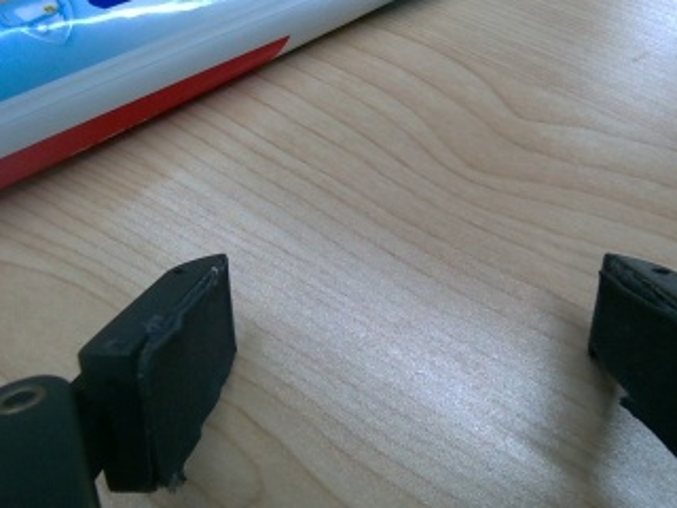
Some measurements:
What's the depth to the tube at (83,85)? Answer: I'd say 0.118 m.
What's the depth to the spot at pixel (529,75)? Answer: I'd say 0.141 m.
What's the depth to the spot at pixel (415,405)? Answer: I'd say 0.097 m.
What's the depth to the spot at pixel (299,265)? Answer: I'd say 0.115 m.
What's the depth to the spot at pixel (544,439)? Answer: I'd say 0.092 m.
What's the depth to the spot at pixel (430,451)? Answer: I'd say 0.093 m.
